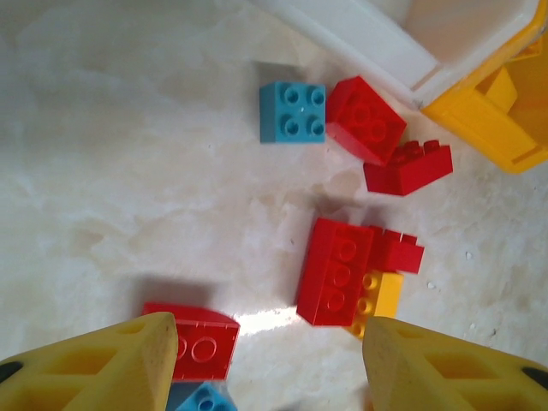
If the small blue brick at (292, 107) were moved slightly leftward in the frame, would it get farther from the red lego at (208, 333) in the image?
No

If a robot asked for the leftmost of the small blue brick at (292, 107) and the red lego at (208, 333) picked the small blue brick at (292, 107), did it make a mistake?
Yes

